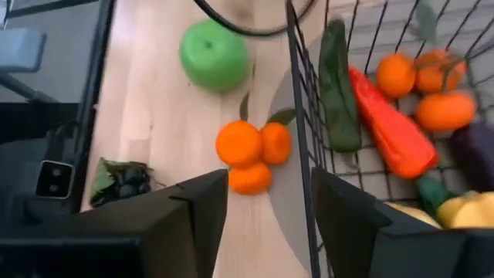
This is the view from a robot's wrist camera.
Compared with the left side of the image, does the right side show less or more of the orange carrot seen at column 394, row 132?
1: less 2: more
2
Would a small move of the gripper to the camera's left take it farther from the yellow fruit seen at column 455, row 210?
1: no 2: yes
2
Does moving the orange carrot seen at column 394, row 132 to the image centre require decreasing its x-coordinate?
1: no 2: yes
2
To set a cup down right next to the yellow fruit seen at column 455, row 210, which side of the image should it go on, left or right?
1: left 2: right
2
